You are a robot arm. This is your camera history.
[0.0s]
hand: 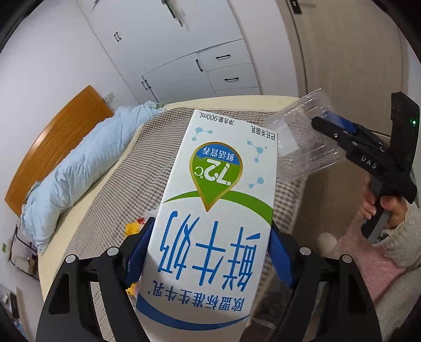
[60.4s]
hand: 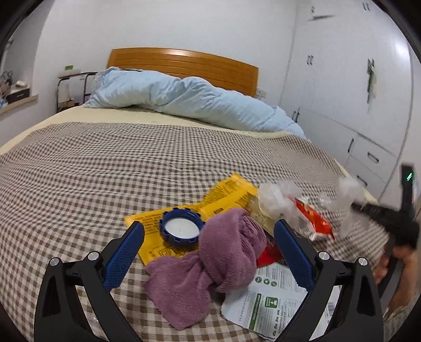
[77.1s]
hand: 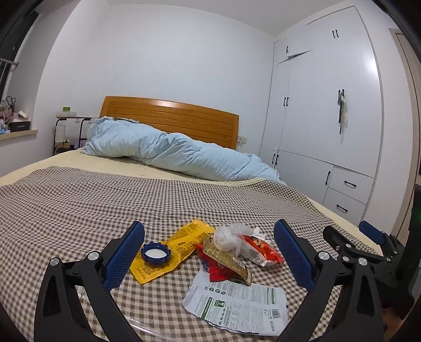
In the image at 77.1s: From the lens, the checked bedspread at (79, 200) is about 38.9 centimeters away.
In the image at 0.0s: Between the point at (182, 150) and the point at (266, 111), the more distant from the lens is the point at (266, 111).
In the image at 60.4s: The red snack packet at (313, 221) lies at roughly 22.7 centimeters from the camera.
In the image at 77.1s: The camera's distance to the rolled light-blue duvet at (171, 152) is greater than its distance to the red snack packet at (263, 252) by 59.7 centimeters.
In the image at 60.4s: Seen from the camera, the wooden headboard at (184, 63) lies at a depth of 145.0 centimeters.
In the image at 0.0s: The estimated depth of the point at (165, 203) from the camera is 9.3 centimeters.
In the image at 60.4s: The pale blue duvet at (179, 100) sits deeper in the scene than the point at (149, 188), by 49.0 centimeters.
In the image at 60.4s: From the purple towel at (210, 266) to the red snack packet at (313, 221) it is 20.7 centimeters.
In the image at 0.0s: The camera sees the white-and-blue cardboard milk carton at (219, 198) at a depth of 9.6 centimeters.
